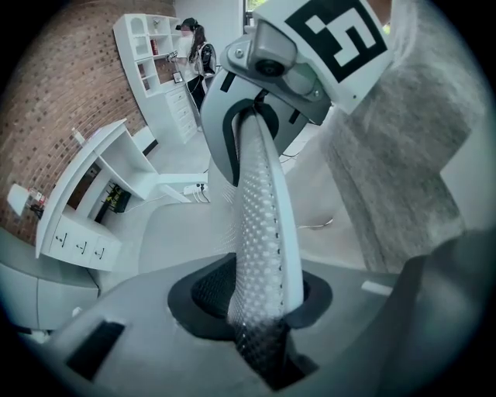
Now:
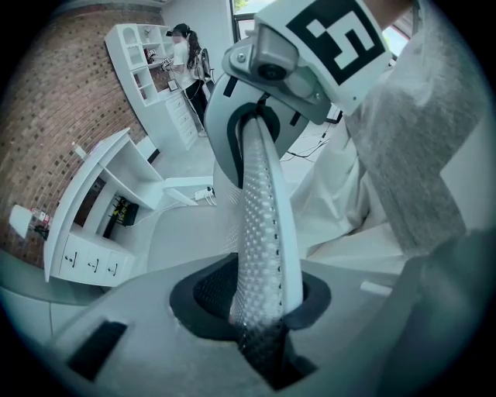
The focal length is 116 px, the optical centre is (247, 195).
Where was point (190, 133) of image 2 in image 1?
[188, 127]
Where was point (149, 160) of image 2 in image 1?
[146, 151]
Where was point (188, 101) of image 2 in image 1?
[190, 94]
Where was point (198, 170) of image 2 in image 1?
[192, 165]
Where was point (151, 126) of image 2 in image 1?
[151, 117]
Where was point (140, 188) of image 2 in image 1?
[134, 178]
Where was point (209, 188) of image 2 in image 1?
[198, 184]
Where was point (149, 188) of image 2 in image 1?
[142, 179]
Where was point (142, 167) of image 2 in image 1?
[137, 158]
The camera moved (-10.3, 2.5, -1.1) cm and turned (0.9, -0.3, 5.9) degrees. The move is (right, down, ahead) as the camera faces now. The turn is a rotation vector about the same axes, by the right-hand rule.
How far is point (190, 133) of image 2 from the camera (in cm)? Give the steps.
Match in image 1: (188, 127)
Lens distortion: too large to triangulate
Estimated depth ≈ 148.1 cm
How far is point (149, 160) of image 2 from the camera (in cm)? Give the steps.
Match in image 1: (146, 151)
Lens distortion: too large to triangulate
Estimated depth ≈ 145.4 cm
